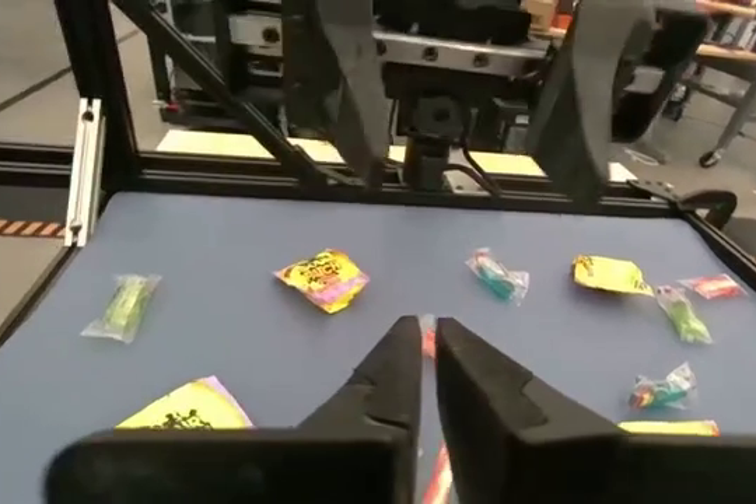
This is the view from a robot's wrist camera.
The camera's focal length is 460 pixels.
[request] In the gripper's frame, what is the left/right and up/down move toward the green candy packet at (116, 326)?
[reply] left: 22.0 cm / down: 12.1 cm
